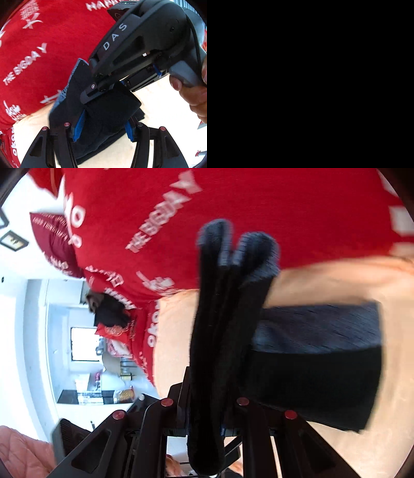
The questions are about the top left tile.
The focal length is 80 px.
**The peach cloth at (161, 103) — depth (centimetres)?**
It's about 24.2 centimetres away.

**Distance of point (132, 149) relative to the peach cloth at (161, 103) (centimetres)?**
Around 19.2 centimetres, point to point.

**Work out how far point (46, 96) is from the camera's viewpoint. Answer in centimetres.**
About 27.5 centimetres.

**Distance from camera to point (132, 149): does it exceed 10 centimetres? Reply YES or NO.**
YES

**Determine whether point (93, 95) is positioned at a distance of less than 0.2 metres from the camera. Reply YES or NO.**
YES

